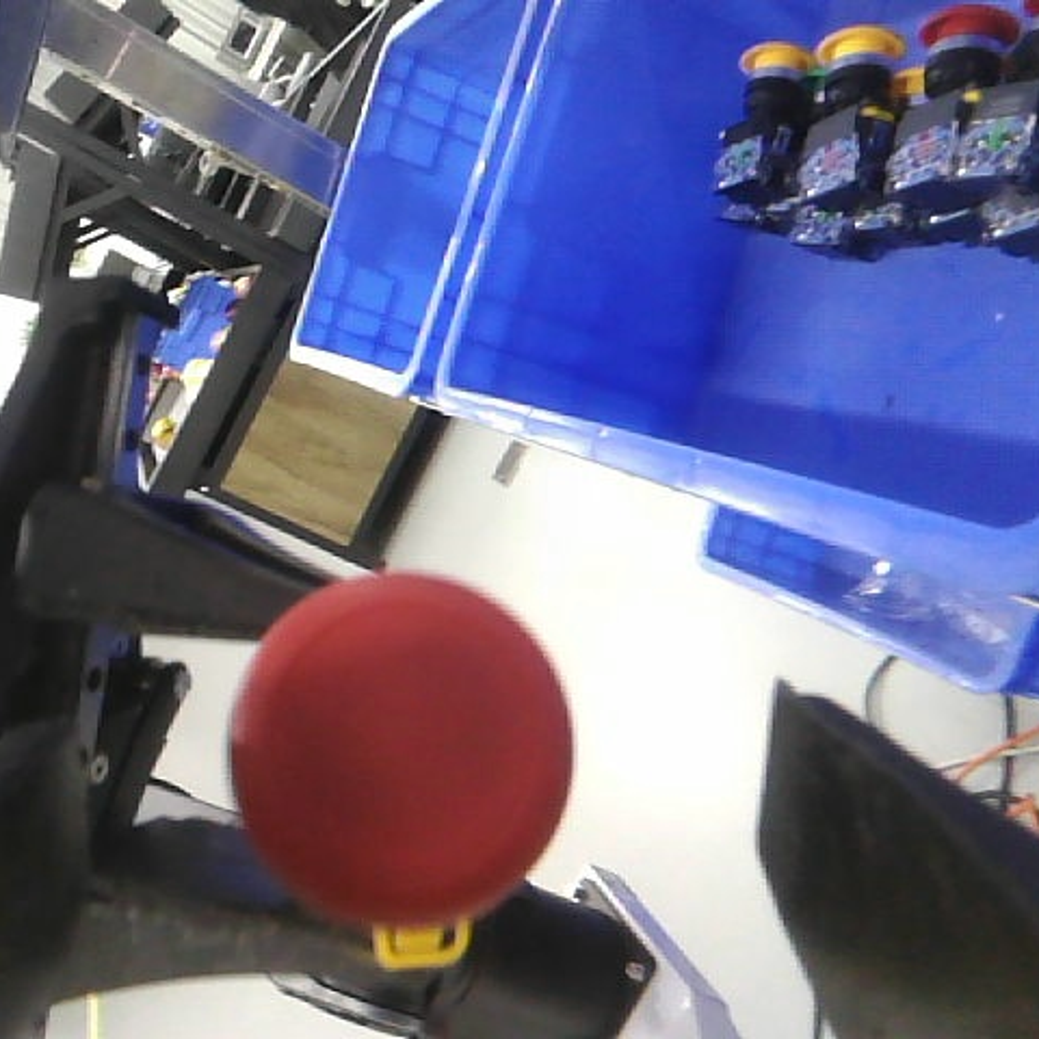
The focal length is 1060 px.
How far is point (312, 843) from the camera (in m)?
0.108
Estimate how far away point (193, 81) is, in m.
1.017
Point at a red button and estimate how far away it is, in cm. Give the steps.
Position in the image: (401, 734)
Edge pixels: (401, 574), (401, 925)
Span in the image = 925 - 574 = 351 px
True span ≈ 3.5 cm
Depth = focal length · true span / span in the image = 1060 · 3.5 / 351 = 10.6 cm
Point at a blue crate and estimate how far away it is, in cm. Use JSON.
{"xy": [901, 412], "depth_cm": 49.3}
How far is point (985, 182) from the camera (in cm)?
41.2
